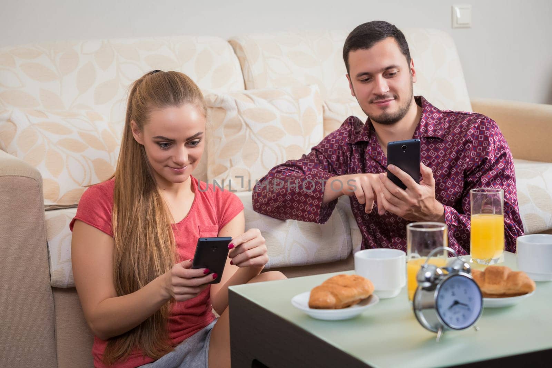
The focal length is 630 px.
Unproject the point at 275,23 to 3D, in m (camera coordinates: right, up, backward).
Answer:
(0.00, 0.68, -2.64)

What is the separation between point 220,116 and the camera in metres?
2.00

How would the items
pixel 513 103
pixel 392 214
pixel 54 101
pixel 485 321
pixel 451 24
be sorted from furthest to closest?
1. pixel 451 24
2. pixel 513 103
3. pixel 54 101
4. pixel 392 214
5. pixel 485 321

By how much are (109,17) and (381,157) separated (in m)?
1.28

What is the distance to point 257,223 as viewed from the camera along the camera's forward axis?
1.65 metres

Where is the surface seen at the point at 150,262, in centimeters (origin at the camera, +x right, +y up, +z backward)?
(-27, -17, -132)

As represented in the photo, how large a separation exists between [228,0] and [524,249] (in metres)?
1.84

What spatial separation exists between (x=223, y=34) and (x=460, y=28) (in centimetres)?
123

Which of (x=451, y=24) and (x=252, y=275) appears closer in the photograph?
(x=252, y=275)

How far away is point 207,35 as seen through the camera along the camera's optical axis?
2.48 metres

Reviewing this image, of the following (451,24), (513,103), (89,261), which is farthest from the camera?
(451,24)

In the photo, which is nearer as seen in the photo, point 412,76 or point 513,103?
point 412,76

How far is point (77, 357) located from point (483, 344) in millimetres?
1054

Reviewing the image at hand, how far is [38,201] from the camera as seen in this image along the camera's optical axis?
55.6 inches

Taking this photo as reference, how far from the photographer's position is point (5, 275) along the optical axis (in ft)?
4.54

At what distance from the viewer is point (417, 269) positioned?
2.78 ft

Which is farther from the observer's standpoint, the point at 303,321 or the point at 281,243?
the point at 281,243

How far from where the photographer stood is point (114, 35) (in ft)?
7.75

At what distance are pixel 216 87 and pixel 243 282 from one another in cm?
105

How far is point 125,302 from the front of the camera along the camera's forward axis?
1.23 meters

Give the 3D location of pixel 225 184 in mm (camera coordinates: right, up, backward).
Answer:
(-157, -1, -1924)

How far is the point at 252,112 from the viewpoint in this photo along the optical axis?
2020 mm

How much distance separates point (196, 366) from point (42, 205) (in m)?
0.52
